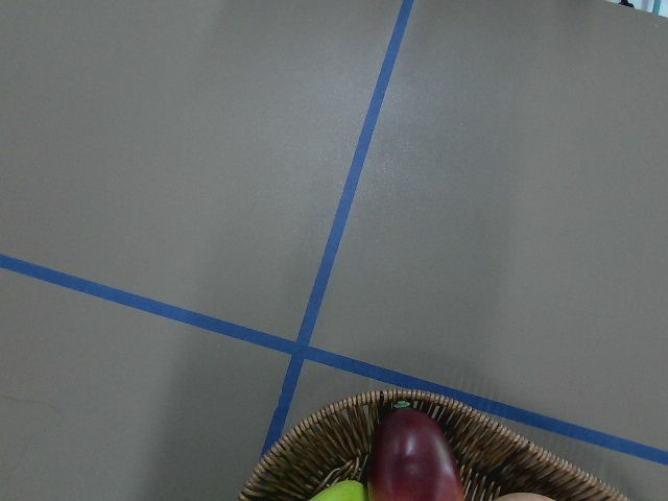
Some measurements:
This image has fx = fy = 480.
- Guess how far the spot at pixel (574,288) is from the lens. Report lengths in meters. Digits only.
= 0.396
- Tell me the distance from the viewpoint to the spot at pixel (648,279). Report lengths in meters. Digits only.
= 0.400
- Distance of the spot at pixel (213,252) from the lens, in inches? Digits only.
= 15.4
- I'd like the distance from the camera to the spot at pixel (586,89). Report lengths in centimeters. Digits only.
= 44.3
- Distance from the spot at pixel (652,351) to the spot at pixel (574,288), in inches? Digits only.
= 3.0
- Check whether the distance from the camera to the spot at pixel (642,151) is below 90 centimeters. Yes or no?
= Yes.
